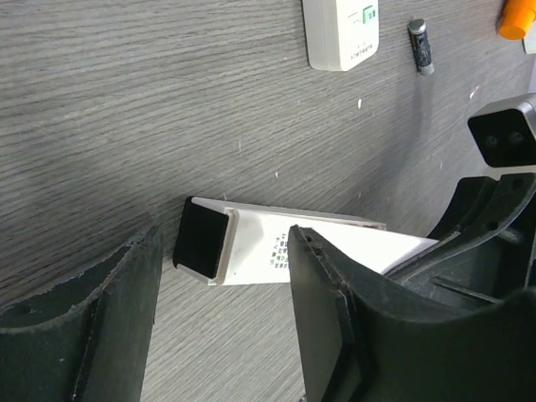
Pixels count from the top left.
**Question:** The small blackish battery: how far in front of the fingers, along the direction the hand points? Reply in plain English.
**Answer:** About 6.5 inches.

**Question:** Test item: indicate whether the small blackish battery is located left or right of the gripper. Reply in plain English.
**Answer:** Right!

